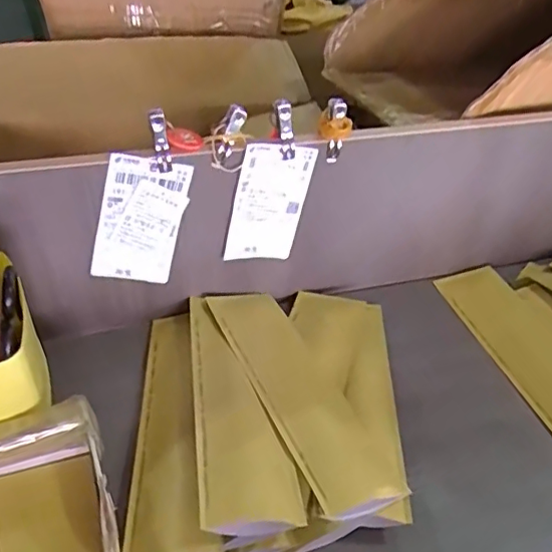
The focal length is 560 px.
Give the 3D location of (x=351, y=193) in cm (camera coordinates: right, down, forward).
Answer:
(7.8, -8.6, 58.3)

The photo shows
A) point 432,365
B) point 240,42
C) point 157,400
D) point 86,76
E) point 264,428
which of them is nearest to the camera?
point 264,428

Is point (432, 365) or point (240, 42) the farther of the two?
point (240, 42)

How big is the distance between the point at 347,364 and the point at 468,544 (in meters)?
0.187

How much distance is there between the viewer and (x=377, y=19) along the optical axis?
87.4cm

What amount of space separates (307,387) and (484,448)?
16.9cm

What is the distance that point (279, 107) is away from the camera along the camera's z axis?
20.16 inches

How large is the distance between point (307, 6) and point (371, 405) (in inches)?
71.50

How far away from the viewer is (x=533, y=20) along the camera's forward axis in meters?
0.974

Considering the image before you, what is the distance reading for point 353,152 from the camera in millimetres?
561

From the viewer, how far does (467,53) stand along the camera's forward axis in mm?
981

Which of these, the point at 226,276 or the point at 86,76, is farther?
the point at 86,76

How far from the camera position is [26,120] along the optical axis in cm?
83.7

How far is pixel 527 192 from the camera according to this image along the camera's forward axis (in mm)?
657

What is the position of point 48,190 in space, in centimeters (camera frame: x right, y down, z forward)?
(-20.0, -7.5, 49.6)

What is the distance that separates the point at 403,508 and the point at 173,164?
35.3 centimetres

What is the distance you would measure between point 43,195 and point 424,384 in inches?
15.76

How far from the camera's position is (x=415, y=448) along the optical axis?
50.9 centimetres

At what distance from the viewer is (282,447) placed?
45.3 centimetres

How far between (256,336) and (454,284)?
27.0 cm

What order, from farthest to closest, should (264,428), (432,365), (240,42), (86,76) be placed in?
(240,42) > (86,76) > (432,365) > (264,428)

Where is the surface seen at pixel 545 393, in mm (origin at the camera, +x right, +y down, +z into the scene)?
(266, 116, 557)

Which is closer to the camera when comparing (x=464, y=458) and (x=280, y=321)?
(x=464, y=458)
